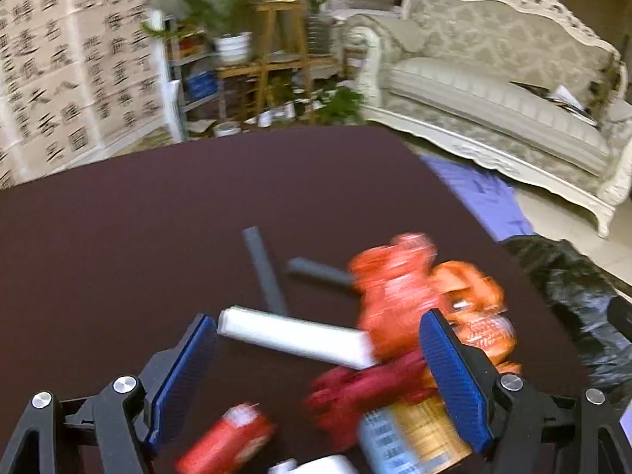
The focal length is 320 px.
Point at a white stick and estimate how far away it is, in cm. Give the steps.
Location: (291, 336)
Opposite edges: (294, 355), (301, 319)
Size in the image = √((301 − 294)² + (355 − 319)²) = 37 px
Real size ≈ 2.2 cm
Distance from the camera = focal length × real size / size in the image = 320 × 2.2 / 37 = 19.0 cm
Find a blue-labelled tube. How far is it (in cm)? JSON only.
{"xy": [392, 454], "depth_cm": 13.2}
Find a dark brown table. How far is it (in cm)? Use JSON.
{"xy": [102, 240], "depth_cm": 24.5}
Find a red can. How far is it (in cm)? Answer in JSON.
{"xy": [223, 447], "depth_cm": 12.1}
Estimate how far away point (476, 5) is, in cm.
151.7
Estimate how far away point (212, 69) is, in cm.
139.9
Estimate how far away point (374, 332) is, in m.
0.167
